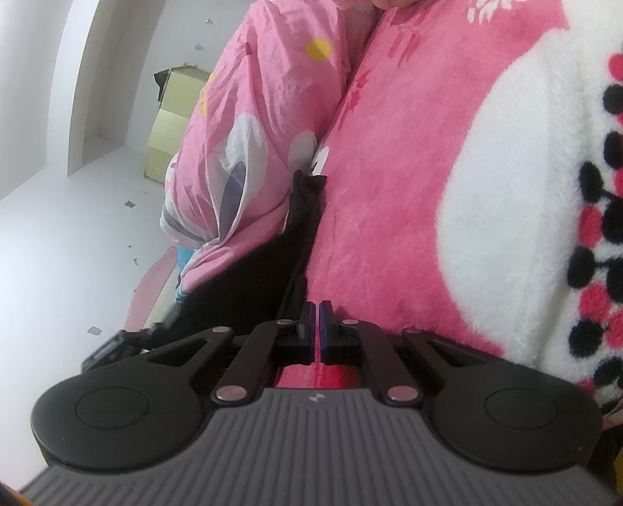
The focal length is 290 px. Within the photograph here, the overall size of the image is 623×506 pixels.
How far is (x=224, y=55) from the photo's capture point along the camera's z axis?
0.622 metres

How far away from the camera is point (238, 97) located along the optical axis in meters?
0.540

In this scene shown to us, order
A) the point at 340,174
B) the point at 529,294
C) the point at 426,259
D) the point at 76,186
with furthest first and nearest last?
the point at 76,186 → the point at 340,174 → the point at 426,259 → the point at 529,294

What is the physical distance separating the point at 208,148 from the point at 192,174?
8.5 centimetres

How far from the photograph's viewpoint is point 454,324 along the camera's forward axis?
0.081m

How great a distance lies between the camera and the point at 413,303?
0.103 metres

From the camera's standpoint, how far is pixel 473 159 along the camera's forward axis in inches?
3.85

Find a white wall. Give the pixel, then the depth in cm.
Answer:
[113,66], 207.7 cm

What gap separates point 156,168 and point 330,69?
2451 millimetres

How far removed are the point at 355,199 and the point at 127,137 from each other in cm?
337.1

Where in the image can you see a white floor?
(58, 241)

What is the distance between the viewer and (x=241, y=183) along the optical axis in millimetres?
580

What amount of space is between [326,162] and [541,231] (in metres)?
0.414

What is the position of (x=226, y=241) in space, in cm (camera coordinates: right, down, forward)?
(-21.2, 0.2, 66.5)

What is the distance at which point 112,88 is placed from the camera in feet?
7.264

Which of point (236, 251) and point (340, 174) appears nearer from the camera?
point (340, 174)

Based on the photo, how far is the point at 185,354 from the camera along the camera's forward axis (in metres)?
0.075

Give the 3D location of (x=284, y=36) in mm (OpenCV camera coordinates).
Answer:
(-65, -418, 484)

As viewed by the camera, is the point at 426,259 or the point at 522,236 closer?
the point at 522,236

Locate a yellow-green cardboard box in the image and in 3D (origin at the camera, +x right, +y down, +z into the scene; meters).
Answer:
(171, 124), at (-1.251, -1.006, 2.147)
